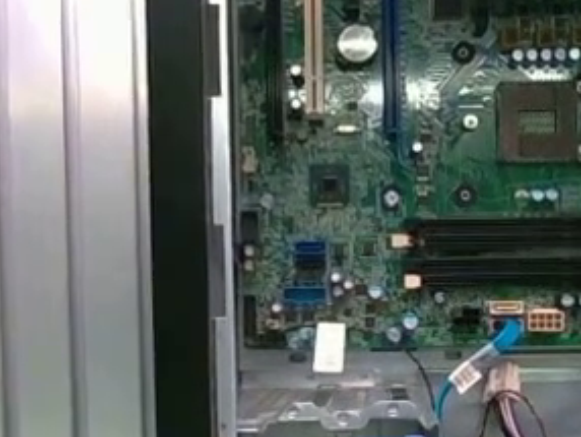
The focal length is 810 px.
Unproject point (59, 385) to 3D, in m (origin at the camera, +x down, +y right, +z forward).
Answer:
(0.095, -0.130, 0.458)

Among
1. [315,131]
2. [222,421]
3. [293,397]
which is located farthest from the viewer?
[315,131]

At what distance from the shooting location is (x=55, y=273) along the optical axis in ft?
1.525

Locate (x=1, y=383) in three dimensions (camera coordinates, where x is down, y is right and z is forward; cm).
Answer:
(9.4, -16.5, 46.2)

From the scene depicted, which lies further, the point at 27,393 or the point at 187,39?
the point at 27,393

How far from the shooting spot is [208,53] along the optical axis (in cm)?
28.8

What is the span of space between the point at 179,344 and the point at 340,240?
0.559 ft

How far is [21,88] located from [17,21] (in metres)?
0.038

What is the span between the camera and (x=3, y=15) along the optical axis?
1.582 feet

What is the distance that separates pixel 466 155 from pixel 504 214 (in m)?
0.037

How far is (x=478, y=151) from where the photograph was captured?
428 millimetres

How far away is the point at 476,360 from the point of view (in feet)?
1.212

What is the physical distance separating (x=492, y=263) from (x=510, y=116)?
0.078 meters

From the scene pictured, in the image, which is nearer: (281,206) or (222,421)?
(222,421)

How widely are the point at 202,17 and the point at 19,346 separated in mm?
257

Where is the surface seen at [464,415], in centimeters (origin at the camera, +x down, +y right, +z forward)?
(10.7, 9.4, 42.2)

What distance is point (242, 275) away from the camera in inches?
17.06

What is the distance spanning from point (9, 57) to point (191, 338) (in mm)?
272

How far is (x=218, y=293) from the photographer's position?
28.0cm

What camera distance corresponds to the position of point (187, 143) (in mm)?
282

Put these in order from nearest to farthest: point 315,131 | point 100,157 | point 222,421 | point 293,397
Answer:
point 222,421 < point 293,397 < point 315,131 < point 100,157

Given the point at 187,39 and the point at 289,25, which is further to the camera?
the point at 289,25

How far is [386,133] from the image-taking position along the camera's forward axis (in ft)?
1.409
